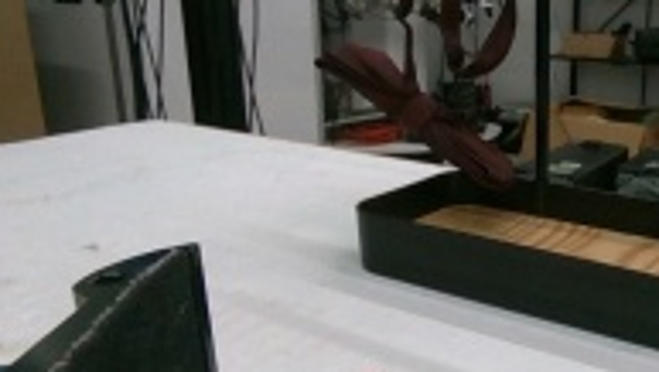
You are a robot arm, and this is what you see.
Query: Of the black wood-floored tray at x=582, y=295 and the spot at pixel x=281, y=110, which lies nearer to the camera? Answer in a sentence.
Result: Pretty sure it's the black wood-floored tray at x=582, y=295.
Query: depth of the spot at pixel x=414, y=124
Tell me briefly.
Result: Depth: 0.39 meters.
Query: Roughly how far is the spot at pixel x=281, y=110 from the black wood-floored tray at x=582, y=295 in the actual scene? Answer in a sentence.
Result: It comes to 2.35 meters.
